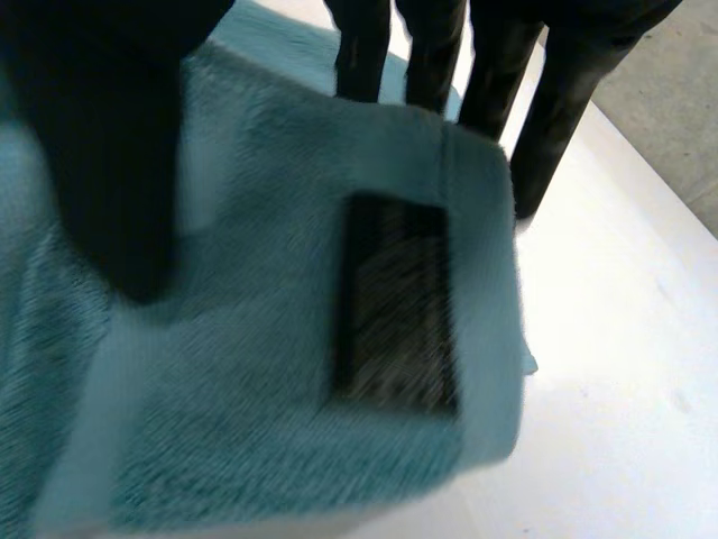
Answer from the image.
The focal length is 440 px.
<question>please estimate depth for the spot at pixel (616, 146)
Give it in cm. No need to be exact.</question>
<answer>57 cm, roughly.</answer>
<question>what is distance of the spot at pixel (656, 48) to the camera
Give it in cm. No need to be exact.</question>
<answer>It's about 59 cm away.</answer>
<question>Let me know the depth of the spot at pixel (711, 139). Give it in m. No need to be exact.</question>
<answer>0.54 m from the camera.</answer>
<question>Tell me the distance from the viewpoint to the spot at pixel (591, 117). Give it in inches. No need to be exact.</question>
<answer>Maybe 24 in.</answer>
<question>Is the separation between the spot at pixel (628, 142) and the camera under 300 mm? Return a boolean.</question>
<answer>false</answer>
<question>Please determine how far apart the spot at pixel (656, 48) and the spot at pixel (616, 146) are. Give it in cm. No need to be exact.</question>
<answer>approx 15 cm</answer>
